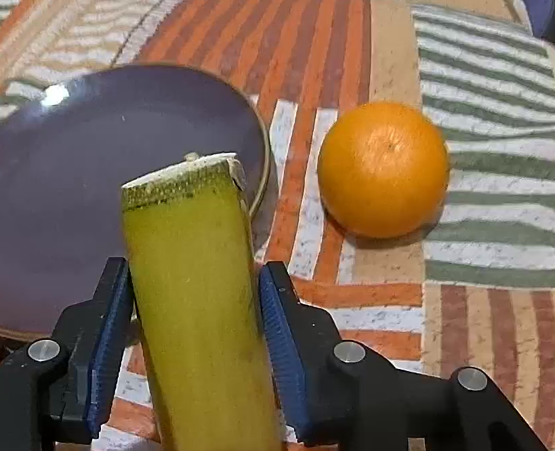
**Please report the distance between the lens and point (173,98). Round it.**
It's about 24 centimetres away.

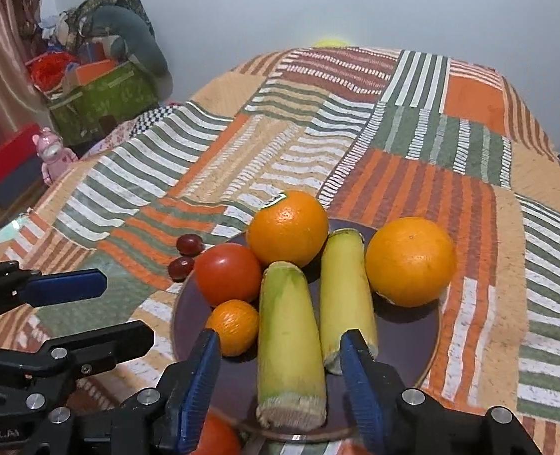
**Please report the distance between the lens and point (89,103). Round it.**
It's about 115 centimetres away.

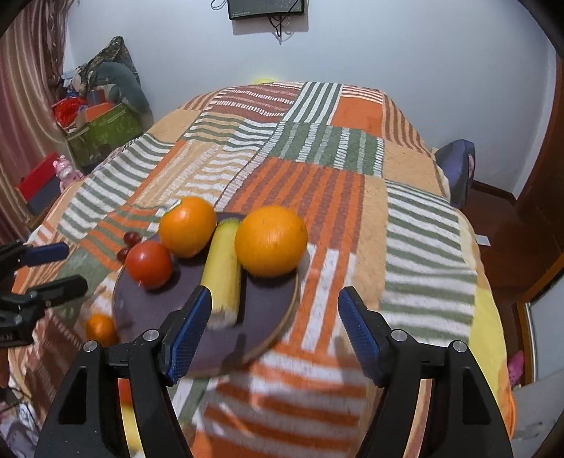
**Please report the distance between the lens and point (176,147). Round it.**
It's about 41 centimetres away.

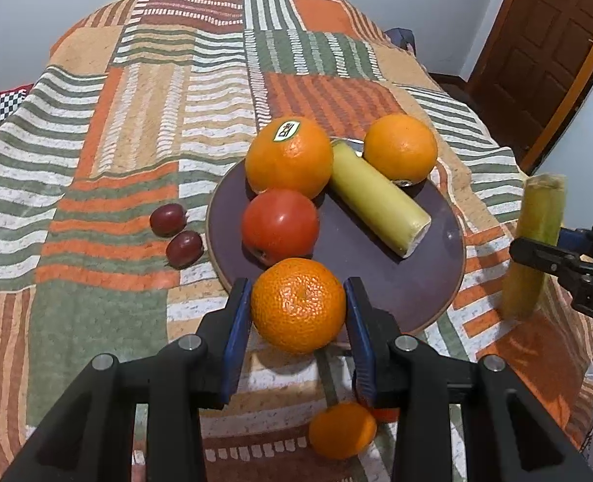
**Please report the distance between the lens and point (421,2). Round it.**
It's about 118 centimetres away.

